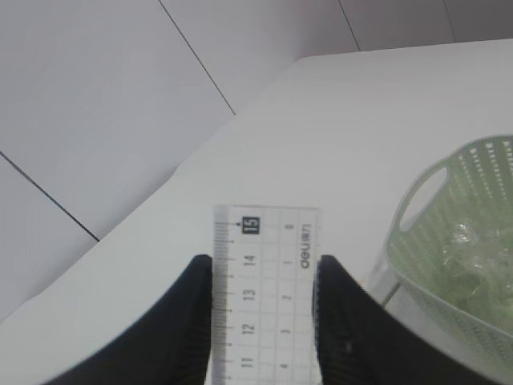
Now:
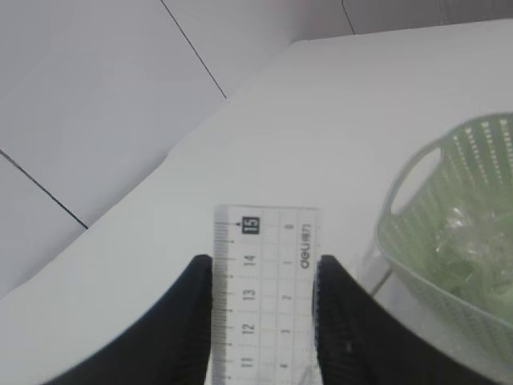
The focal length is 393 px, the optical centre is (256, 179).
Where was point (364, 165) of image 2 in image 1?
[371, 181]
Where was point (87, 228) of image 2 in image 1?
[99, 240]
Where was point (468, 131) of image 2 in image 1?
[473, 151]
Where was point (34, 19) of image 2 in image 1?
[50, 39]
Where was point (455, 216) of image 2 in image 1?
[461, 232]
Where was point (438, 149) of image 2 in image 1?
[444, 168]
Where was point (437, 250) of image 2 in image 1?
[443, 264]
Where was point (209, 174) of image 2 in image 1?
[219, 188]
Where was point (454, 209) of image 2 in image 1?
[460, 225]
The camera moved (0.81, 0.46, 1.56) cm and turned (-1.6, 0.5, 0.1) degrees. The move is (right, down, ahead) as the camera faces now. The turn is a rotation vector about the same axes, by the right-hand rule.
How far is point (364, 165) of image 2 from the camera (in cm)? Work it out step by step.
Same point in image 1: (371, 181)
Lens distortion: small
Corrected for the turn = (371, 181) rotated by (1.6, -0.5, -0.1) degrees = (367, 170)
Disparity in y = 170 - 165 = 5 px, too small to triangulate
Estimated depth ≈ 48.1 cm
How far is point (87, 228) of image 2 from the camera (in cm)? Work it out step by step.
Same point in image 1: (99, 240)
Lens distortion: small
Corrected for the turn = (99, 240) rotated by (1.6, -0.5, -0.1) degrees = (96, 229)
Disparity in x = 96 - 87 = 9 px, too small to triangulate
Estimated depth ≈ 79.8 cm
